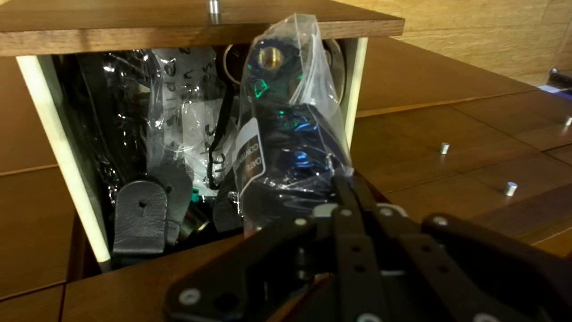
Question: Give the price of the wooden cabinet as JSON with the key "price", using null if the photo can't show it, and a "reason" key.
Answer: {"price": null, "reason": "The photo can't show what the cabinet costs."}

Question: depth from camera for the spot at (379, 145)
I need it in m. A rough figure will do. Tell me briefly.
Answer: It's about 0.58 meters away.

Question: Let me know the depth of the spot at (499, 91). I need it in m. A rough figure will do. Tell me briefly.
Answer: About 0.83 meters from the camera.

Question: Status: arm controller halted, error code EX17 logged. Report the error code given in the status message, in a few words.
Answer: error code EX17

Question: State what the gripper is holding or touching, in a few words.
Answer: a dark item in clear plastic

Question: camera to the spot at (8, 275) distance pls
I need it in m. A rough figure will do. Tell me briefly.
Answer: The camera is 0.32 meters from the spot at (8, 275).

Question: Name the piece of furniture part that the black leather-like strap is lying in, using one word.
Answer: Drawer

